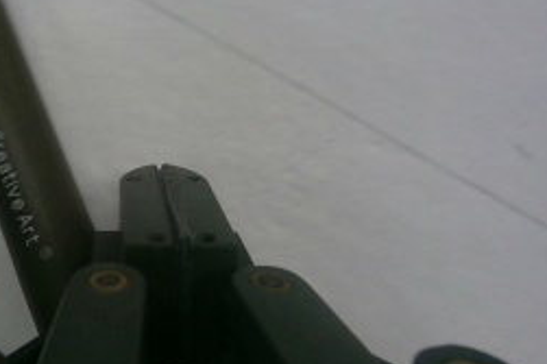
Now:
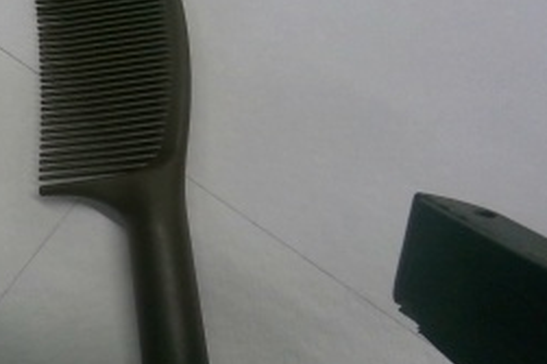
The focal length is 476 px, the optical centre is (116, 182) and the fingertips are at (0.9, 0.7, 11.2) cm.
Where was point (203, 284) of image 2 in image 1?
[32, 37]
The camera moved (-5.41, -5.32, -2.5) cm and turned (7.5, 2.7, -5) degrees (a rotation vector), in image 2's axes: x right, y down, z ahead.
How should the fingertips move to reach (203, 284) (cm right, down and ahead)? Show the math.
Match in image 1: (32, 37)
Lens distortion: small
Corrected for the turn = (32, 37) rotated by (-7.5, -2.7, 5) degrees = (22, 94)
Shift in y = 94 - 284 = -190 px
Pixels from centre = 94 - 182 = -88 px
Depth = (focal length × move down - pixels from centre × move ahead) / shift = (476 × (-5.32) - (-88) × (-2.5)) / (-190) = (-2532.32 - 220) / (-190) = -2752.32 / (-190) = 14.5 cm
Right of the camera = (x - centre x) × depth / focal length = (203 - 116) × 14.5 / 476 = 2.7 cm
Down from the camera = (y - centre y) × depth / focal length = (284 - 182) × 14.5 / 476 = 3.1 cm
From the fingertips = (right, down, depth) - fingertips = (2.7, 3.1, 14.5) - (0.9, 0.7, 11.2) = (1.8, 2.4, 3.3) cm
Between the fingers? no
